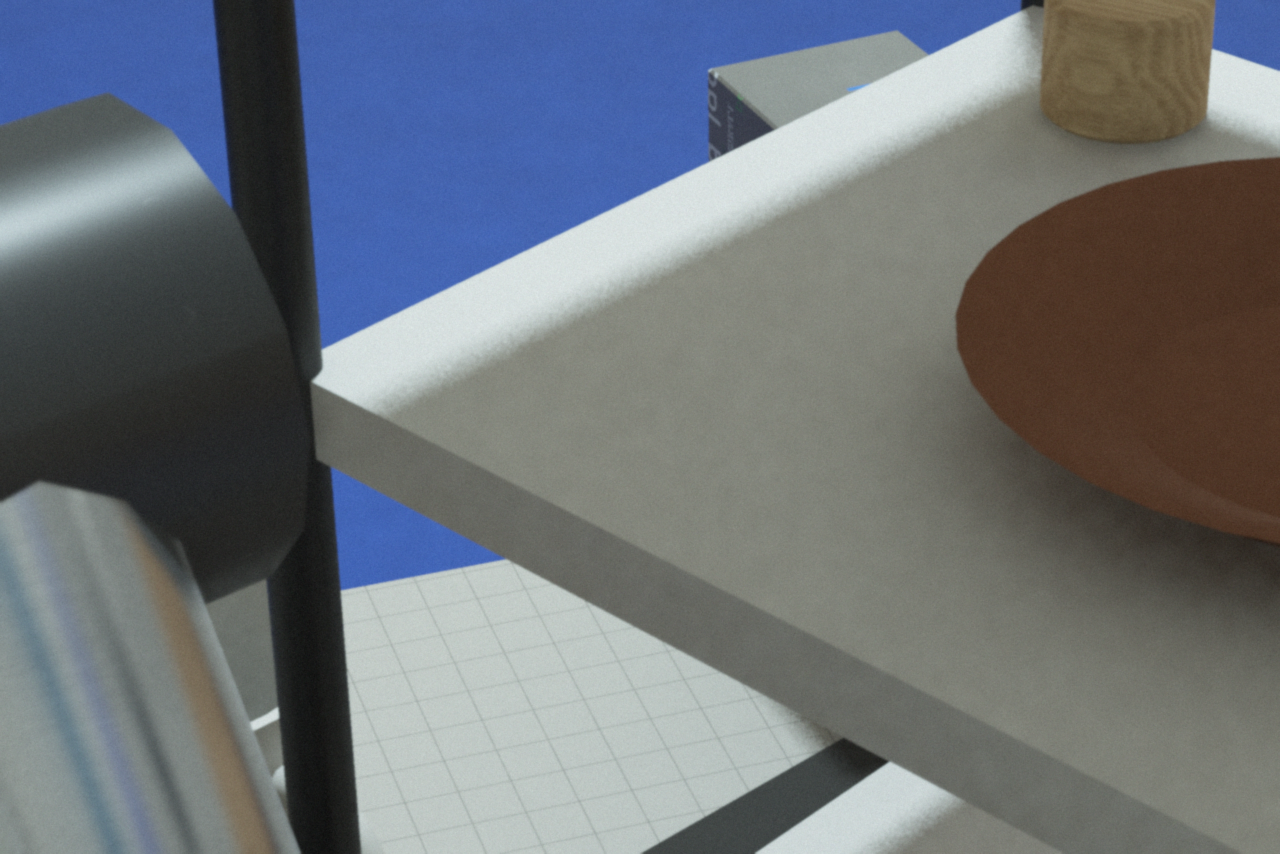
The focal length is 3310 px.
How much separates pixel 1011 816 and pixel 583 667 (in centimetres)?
39.3

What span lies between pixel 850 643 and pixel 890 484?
5.1cm

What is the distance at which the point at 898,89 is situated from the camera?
73.9cm

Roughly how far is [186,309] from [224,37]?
0.184 m

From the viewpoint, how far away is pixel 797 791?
867 millimetres

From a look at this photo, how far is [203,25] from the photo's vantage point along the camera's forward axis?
3.054 meters

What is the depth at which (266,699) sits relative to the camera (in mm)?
813

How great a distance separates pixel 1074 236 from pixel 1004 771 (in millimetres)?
143

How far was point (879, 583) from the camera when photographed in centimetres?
56.7

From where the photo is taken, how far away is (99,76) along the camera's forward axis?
9.716 feet

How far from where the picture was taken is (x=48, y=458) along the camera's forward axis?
409mm

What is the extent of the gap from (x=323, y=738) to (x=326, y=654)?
0.066 feet

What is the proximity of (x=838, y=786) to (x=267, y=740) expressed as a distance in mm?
187

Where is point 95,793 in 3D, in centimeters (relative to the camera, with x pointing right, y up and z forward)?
(-6.5, -4.4, 39.4)

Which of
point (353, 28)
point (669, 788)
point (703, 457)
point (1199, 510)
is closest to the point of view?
point (1199, 510)

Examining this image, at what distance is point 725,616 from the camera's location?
56.9 cm

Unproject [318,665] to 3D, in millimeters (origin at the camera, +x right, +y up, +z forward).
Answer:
(-64, -48, 663)

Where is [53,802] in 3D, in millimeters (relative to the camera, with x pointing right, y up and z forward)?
(-69, -44, 392)

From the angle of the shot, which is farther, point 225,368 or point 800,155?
point 800,155

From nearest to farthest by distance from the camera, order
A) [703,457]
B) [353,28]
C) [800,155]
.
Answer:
[703,457] < [800,155] < [353,28]

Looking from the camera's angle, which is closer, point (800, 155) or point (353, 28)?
point (800, 155)

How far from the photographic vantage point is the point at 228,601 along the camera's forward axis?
2.631 feet
